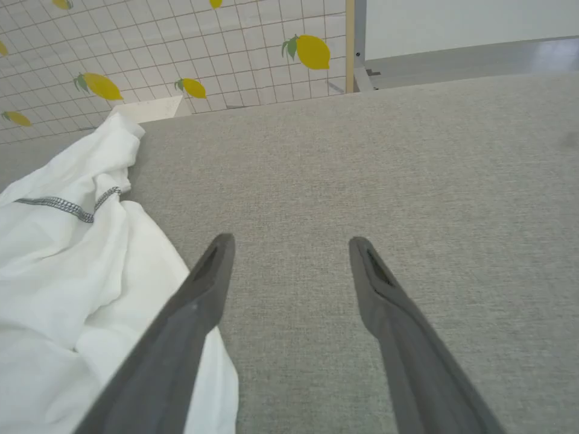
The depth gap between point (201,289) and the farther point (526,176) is fourteen centimetres.
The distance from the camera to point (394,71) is ninety-four centimetres.
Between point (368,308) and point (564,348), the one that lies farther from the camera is point (564,348).
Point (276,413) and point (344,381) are four centimetres apart.
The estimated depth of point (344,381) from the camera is fifteen centimetres.
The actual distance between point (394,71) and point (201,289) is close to one hundred four centimetres.
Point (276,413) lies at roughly fifteen centimetres from the camera.
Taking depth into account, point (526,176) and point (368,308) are twenty-one centimetres apart.
